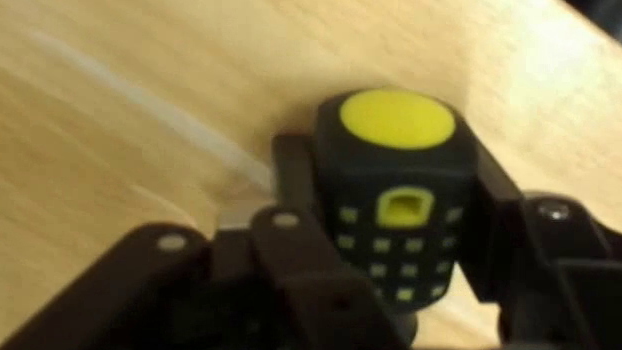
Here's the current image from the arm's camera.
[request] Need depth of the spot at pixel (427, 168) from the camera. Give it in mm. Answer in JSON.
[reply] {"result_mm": 142}
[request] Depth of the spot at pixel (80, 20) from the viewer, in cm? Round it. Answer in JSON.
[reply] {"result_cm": 15}
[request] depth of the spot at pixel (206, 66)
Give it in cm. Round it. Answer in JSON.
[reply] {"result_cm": 16}
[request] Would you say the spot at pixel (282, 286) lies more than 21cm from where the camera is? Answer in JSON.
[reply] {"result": false}
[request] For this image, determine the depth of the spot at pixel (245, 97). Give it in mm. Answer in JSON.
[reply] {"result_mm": 164}
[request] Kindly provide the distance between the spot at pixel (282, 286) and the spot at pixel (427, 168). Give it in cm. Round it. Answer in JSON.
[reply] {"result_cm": 5}
